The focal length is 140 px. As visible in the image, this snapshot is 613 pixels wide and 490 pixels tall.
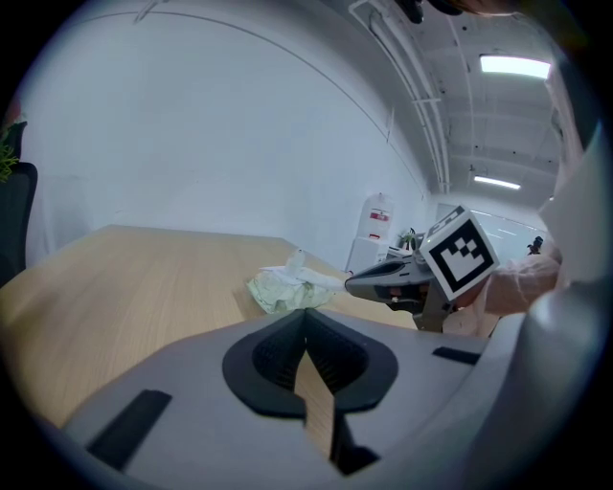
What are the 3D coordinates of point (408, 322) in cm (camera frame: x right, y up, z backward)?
(25.2, -19.8, -28.1)

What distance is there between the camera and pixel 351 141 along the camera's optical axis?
43.24 inches

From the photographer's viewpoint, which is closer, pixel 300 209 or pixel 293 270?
pixel 293 270

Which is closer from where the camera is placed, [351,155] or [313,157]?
[313,157]

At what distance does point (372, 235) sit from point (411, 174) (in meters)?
1.836

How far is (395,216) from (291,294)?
2270mm

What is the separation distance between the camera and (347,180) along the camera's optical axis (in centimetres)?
118.1

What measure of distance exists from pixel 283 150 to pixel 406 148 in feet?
7.389

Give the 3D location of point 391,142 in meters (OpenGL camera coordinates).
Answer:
(1.113, 1.287, -1.487)

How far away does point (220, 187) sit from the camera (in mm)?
658

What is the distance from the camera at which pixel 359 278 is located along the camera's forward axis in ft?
0.649

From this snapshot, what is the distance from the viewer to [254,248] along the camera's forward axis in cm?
60.6

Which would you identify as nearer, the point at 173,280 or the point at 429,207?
the point at 173,280

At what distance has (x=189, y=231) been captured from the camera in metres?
0.602

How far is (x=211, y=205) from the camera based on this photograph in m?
0.655

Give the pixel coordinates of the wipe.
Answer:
[320, 278]

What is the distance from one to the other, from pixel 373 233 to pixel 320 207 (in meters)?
0.640

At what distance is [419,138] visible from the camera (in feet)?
6.927
